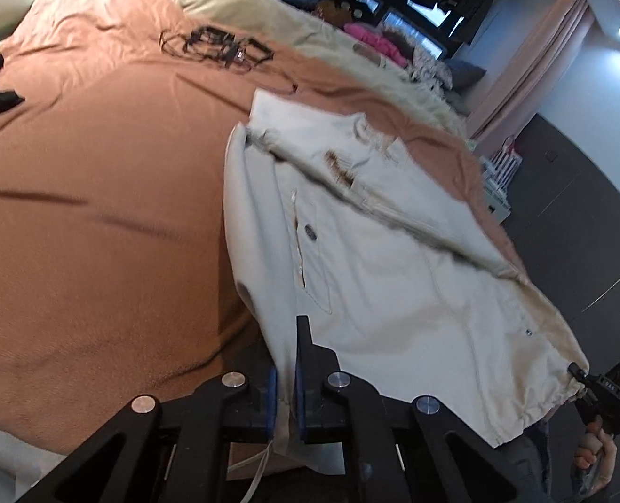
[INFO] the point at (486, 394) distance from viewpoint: 11.6 inches
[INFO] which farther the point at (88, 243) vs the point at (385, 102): The point at (385, 102)
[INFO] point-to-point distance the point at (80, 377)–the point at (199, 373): 3.2 inches
